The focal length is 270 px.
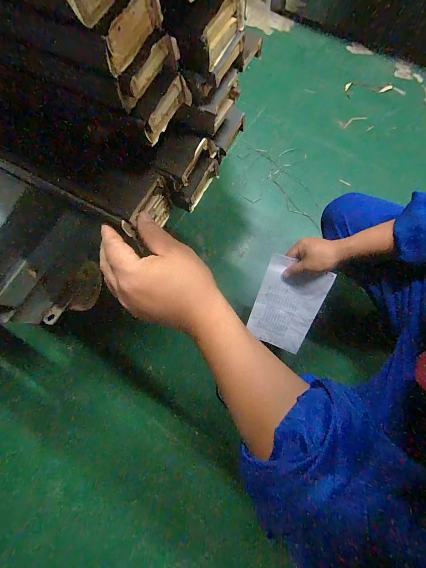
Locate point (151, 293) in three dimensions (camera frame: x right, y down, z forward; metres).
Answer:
(-0.054, 0.008, 0.244)

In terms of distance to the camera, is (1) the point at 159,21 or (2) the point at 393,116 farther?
(2) the point at 393,116

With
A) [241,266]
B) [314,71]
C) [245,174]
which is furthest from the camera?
[314,71]

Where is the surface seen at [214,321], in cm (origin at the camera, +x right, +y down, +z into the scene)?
(0.2, 3.5, 25.6)

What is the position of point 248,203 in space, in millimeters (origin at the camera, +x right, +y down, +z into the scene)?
(123, -275, 900)

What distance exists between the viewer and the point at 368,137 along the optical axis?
982mm

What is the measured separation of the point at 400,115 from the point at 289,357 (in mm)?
1027

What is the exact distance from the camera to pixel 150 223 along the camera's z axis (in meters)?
0.280

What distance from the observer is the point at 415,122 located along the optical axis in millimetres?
974

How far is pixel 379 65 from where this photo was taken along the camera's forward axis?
39.12 inches

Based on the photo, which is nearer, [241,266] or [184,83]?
[184,83]

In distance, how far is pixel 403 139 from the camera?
0.989 metres

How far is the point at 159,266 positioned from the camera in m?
0.249

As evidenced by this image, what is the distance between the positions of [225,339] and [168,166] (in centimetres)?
33.4

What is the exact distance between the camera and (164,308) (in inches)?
9.81

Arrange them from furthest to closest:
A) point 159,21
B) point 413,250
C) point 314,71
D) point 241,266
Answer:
point 314,71
point 241,266
point 413,250
point 159,21

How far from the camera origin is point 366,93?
37.83 inches

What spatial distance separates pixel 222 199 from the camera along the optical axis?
2.938ft

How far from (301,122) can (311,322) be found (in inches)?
30.52

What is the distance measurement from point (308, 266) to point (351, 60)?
3.621 feet

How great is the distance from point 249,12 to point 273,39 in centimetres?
27.3

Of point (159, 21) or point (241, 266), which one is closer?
point (159, 21)

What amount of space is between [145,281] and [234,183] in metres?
0.768
